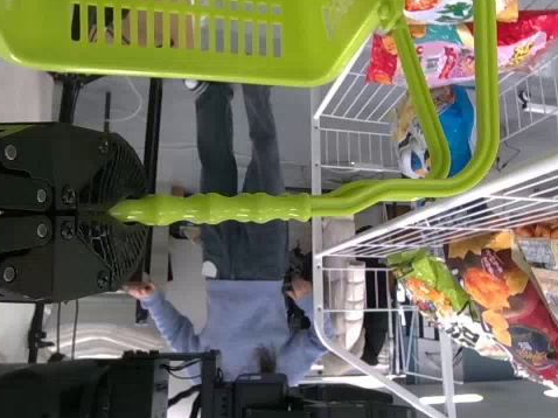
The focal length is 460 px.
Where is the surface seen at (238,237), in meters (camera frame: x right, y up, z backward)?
(-0.147, -0.106, -1.709)

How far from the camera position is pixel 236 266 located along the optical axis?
169.5 cm

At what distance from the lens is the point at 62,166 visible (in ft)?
0.51

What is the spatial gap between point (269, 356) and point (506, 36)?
1366 millimetres

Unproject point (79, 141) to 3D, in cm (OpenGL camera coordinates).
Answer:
(-6.9, 2.3, -16.3)

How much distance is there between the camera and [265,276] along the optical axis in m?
1.70

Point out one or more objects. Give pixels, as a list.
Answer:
- basket handle (245, 208)

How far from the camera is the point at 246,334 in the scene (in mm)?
1661

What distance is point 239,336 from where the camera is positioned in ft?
5.45

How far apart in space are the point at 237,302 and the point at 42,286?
155.6 centimetres

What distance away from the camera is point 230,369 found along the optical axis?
1.66 meters

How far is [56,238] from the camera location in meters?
0.15

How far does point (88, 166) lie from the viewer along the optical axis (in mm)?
167
